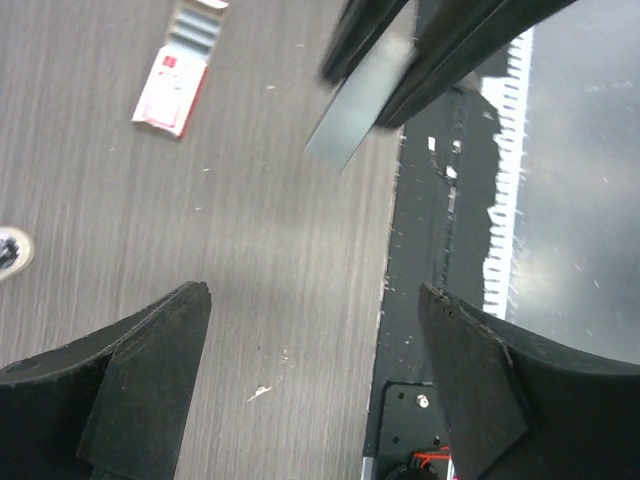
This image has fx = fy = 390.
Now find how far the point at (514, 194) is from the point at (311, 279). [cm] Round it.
22
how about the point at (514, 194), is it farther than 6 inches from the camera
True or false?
true
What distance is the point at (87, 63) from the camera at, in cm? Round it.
33
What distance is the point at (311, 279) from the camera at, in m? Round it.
0.35
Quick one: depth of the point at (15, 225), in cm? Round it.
31
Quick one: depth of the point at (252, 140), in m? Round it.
0.35
